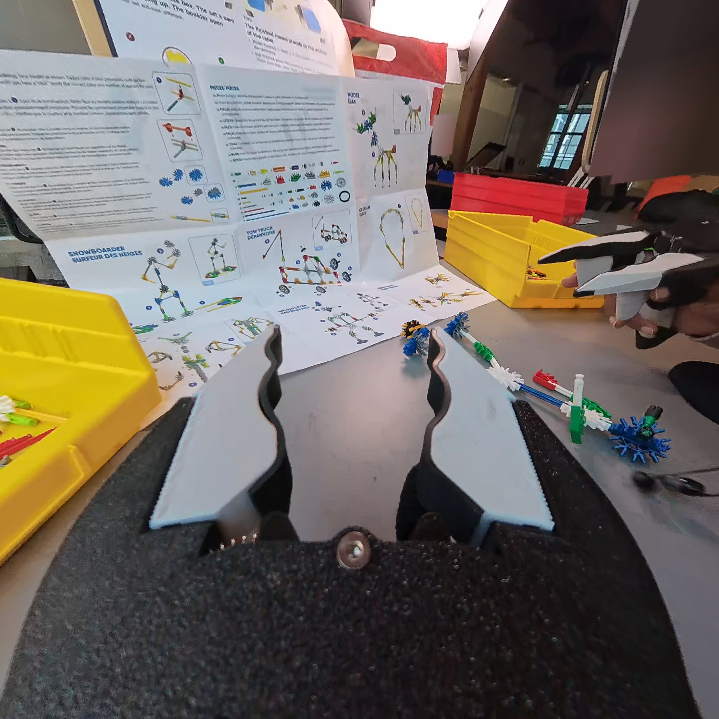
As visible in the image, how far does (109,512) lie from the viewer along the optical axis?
0.061 meters

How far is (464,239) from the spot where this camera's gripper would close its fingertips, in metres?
0.553

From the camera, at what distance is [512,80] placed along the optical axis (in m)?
4.618

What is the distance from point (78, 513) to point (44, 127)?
305mm

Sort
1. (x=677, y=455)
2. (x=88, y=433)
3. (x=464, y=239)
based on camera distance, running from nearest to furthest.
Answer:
1. (x=88, y=433)
2. (x=677, y=455)
3. (x=464, y=239)

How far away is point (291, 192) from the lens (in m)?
0.403

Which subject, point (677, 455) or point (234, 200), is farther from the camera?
point (234, 200)

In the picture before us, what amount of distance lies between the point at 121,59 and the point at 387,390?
0.365 m

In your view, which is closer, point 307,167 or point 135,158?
point 135,158

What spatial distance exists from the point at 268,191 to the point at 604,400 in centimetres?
45.6

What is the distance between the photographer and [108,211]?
1.003ft

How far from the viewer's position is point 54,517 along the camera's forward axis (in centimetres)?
17.4

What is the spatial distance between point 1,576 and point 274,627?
0.208 meters

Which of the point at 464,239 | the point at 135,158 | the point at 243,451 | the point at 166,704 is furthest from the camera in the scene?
the point at 464,239

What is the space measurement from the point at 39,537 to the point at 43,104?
32.0 cm

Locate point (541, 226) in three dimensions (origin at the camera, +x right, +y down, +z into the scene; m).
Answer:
(0.403, -0.295, 0.669)

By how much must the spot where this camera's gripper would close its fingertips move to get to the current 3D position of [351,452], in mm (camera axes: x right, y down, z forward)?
(-6, 86, 78)

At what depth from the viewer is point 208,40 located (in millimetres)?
329

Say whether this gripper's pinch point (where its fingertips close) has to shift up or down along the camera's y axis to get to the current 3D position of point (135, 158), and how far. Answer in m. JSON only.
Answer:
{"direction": "up", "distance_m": 0.179}

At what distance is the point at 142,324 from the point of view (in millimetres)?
346

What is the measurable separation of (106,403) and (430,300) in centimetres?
43.1

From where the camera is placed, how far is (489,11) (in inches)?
20.14

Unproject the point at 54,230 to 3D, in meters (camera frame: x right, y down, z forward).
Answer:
(-0.301, -0.128, 0.298)

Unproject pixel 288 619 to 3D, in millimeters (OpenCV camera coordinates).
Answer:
(-10, 38, 44)

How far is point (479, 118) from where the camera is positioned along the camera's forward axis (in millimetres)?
4681

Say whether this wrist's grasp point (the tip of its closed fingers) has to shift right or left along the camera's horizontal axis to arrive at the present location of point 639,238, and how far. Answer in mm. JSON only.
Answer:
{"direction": "right", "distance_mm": 295}
